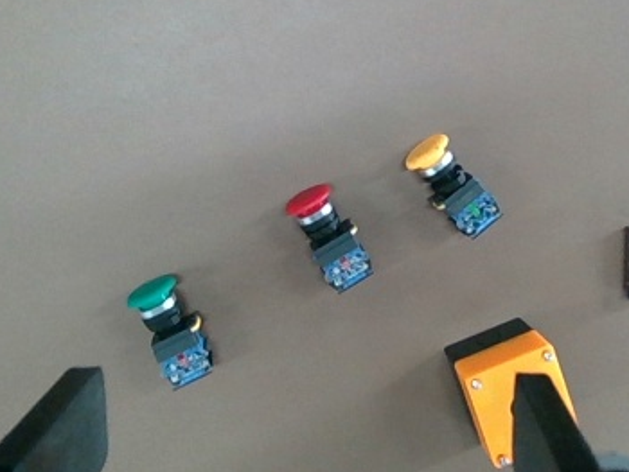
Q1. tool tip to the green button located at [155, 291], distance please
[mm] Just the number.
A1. 380

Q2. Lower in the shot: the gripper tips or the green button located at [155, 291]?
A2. the gripper tips

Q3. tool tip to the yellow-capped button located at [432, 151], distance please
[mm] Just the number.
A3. 375

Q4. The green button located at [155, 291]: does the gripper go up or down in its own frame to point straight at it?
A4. down

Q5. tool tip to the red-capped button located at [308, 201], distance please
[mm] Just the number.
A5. 362

